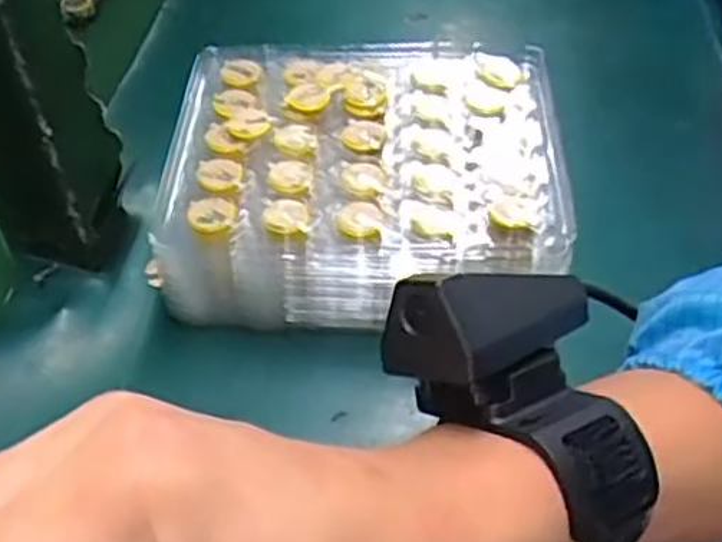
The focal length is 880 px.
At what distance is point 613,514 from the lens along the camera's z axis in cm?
23.7

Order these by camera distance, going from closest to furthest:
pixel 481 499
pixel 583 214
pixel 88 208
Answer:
pixel 481 499, pixel 88 208, pixel 583 214

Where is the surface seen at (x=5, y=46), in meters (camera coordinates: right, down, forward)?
(-0.126, -0.079, 0.311)

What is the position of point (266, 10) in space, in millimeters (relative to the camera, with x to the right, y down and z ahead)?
(-62, -171, 580)

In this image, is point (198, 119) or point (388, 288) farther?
point (198, 119)

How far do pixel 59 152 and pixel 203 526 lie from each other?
0.715 ft

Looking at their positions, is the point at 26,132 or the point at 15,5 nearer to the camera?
the point at 15,5

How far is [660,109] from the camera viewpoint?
51.4cm

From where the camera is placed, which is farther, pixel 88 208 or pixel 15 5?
pixel 88 208

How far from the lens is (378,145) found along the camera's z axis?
1.285 feet

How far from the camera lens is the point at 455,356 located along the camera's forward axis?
239 millimetres

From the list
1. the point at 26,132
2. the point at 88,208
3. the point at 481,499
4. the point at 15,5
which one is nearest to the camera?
the point at 481,499

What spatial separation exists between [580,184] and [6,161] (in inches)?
10.73

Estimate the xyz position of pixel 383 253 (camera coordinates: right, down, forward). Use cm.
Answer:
(0.9, -0.7, 35.8)

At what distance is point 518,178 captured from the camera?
14.86 inches

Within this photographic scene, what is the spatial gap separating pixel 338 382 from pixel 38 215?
5.79 inches

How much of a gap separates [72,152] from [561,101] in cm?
25.5

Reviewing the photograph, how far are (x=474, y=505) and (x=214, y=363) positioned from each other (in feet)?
0.635

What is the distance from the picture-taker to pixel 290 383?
0.381 m

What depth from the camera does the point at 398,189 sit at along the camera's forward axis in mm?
376

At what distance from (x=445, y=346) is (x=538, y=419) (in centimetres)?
3.6

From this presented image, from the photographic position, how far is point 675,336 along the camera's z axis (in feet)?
1.007

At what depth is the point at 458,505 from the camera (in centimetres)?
22.2
